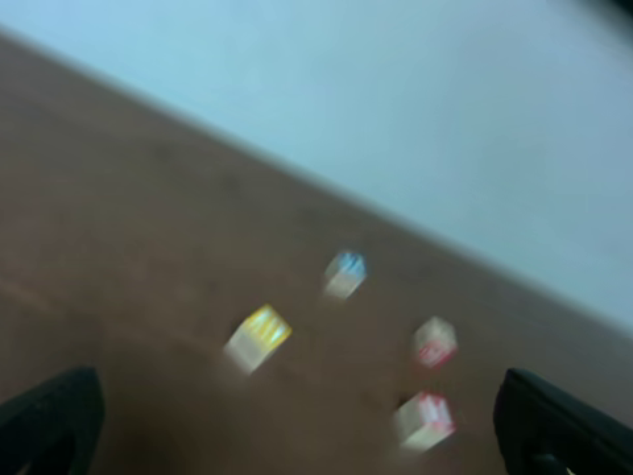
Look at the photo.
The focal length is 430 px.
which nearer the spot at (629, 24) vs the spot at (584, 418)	The spot at (584, 418)
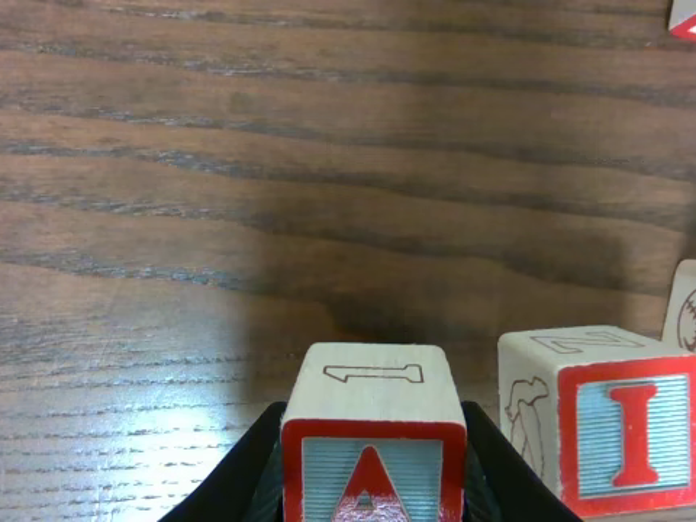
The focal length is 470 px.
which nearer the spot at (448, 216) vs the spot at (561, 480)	The spot at (561, 480)
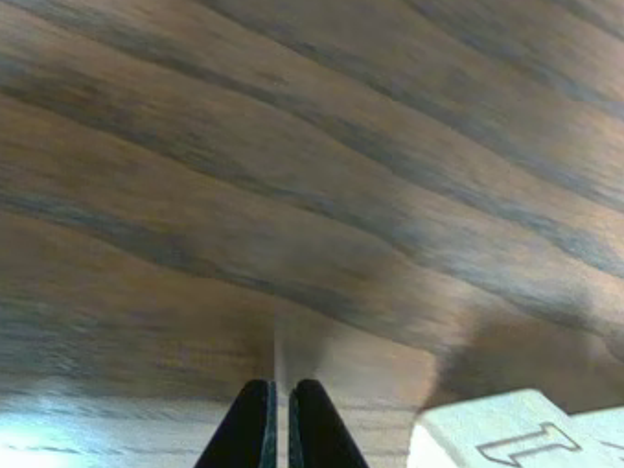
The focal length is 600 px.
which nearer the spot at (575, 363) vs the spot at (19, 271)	The spot at (19, 271)
